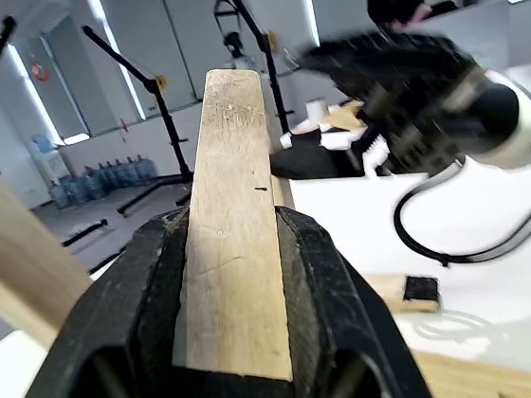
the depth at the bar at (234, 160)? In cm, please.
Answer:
11.1 cm
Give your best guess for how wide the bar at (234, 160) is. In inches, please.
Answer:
1.1 in
